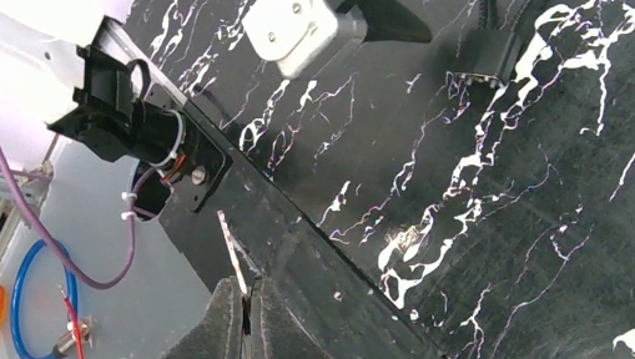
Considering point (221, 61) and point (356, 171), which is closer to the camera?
point (356, 171)

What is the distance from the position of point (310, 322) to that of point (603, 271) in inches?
8.10

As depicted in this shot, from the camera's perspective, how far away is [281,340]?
9.5 centimetres

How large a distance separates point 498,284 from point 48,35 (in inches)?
15.97

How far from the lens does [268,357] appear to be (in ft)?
0.28

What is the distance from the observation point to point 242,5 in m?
0.58

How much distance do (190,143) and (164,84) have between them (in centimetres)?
12.4

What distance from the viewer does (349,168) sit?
0.43 metres

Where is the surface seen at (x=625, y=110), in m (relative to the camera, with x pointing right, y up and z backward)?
(0.168, 0.037, -0.321)

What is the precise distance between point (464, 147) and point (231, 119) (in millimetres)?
256

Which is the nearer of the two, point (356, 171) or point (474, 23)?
point (474, 23)

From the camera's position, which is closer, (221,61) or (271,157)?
(271,157)

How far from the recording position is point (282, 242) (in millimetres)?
461

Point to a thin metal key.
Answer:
[230, 244]

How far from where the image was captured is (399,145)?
0.41 meters

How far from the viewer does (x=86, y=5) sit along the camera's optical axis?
2.542 ft

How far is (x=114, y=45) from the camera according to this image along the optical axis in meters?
0.78

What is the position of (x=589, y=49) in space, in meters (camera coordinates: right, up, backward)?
(0.158, 0.076, -0.343)
